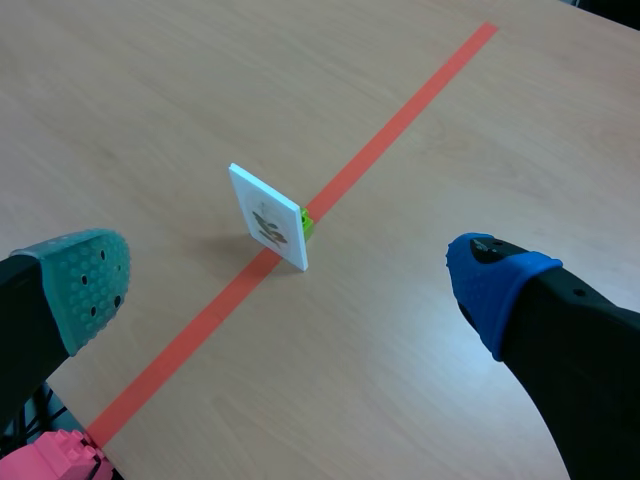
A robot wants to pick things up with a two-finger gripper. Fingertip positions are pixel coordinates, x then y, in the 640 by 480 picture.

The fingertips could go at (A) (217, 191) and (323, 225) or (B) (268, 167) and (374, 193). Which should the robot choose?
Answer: A

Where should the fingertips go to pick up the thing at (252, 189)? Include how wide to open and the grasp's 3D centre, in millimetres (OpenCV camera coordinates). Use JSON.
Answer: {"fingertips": [[228, 180], [311, 239]], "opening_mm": 86, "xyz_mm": [-44, -22, 300]}

